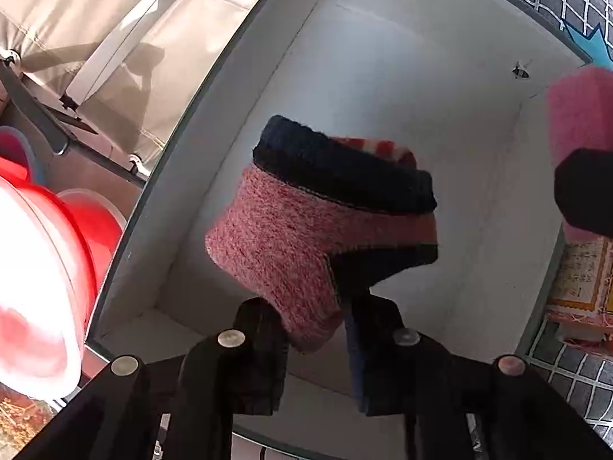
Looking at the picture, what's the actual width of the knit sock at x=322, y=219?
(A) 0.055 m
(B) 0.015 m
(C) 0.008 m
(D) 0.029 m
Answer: (A) 0.055 m
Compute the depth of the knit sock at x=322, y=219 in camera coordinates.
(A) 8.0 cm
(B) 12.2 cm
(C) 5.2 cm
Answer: (A) 8.0 cm
